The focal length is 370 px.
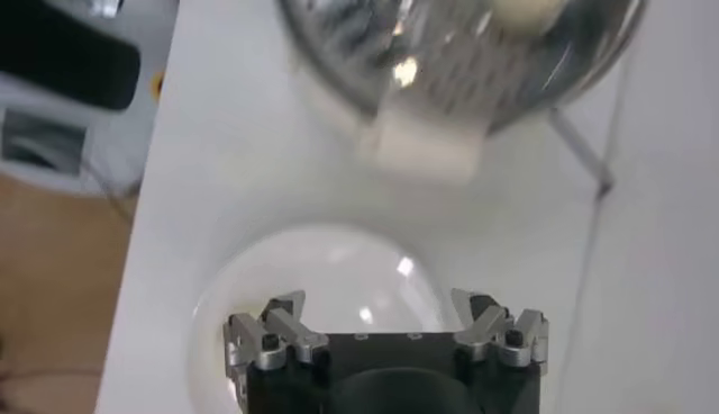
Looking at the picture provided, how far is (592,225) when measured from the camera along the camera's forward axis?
0.516m

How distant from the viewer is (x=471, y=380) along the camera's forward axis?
0.471ft

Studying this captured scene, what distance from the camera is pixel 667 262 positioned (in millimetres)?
535

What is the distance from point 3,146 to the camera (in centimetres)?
85.3

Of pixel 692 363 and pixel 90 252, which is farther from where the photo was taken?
pixel 90 252

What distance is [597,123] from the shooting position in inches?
20.25

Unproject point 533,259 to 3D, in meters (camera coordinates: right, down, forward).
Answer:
(0.232, 0.062, 0.502)

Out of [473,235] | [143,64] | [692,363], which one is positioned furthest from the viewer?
[143,64]

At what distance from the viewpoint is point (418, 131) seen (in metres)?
0.267

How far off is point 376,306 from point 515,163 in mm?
264

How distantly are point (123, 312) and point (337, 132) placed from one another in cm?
32.6

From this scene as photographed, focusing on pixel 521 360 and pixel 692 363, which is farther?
pixel 692 363

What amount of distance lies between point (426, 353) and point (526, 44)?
300 mm

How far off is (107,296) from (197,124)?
3.092 feet

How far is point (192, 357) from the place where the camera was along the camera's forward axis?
0.429 metres

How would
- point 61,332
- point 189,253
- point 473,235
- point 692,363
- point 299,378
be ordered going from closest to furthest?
point 299,378 < point 189,253 < point 473,235 < point 692,363 < point 61,332

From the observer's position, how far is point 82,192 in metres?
0.940

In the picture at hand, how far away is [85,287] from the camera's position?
1.084 meters

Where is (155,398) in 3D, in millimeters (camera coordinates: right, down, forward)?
(-241, 215, 427)

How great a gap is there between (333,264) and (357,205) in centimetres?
7.9

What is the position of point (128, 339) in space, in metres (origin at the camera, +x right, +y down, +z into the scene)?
(-0.269, 0.144, 0.421)

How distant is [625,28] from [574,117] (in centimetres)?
24.9

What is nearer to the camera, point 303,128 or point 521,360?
point 521,360
